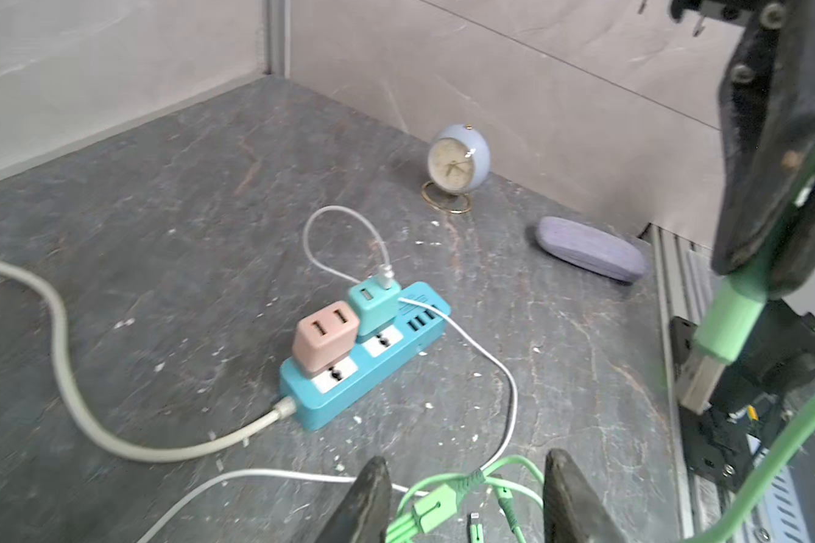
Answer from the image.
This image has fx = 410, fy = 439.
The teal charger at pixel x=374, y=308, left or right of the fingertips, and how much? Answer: 7.5 cm left, roughly.
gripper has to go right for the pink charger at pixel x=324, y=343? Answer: No
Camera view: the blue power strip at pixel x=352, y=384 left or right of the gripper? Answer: Pretty sure it's left.
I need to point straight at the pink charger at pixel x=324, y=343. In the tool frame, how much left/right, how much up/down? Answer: Go 10.3 cm left and 10.1 cm down.
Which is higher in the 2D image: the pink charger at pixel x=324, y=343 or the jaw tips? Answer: The pink charger at pixel x=324, y=343 is higher in the 2D image.
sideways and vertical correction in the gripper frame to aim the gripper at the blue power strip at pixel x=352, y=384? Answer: It's 9.2 cm left and 15.0 cm down.
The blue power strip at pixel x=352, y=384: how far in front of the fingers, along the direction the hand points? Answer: 18.3 cm forward.
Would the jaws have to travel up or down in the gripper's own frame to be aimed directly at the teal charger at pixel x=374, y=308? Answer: You'd move down.
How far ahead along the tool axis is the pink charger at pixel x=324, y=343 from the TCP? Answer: 17.1 cm ahead.
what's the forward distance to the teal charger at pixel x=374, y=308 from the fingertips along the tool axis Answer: 21.2 cm in the pointing direction.
